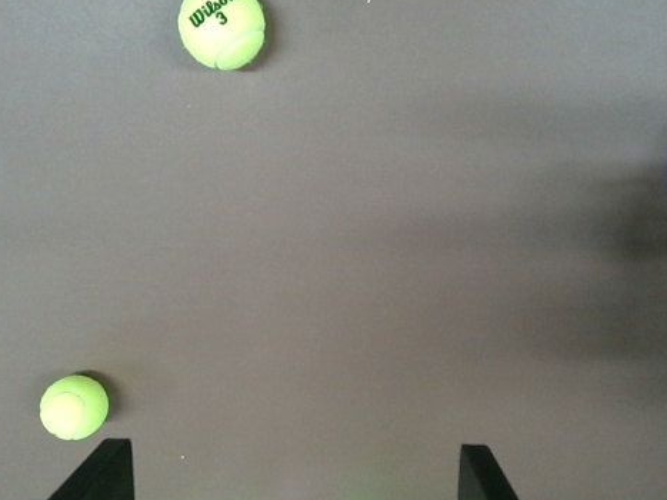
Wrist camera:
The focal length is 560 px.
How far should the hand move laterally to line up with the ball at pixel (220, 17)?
7.5 cm to the left
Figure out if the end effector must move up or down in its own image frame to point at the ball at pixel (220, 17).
up
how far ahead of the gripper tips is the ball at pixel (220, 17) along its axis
27.8 cm
